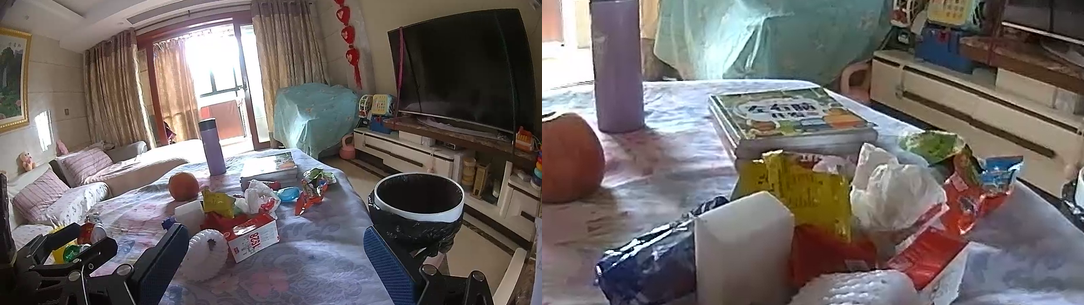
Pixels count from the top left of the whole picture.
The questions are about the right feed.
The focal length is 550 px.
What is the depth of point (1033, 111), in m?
1.578
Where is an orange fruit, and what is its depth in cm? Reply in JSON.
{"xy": [558, 160], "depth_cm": 54.1}
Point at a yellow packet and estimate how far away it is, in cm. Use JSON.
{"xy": [797, 186], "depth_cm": 38.6}
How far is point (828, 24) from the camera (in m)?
2.131
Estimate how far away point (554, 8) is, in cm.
346.9
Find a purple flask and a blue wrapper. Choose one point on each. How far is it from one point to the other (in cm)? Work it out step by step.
Purple flask: pixel (616, 54), depth ≈ 71.1 cm
Blue wrapper: pixel (645, 278), depth ≈ 37.1 cm
Difference across the image ≈ 25.1 cm
Depth difference = 71.1 − 37.1 = 34.0 cm
Straight-line distance = √(difference across the image² + depth difference²) = √(25.1² + 34.0²) = 42.3 cm
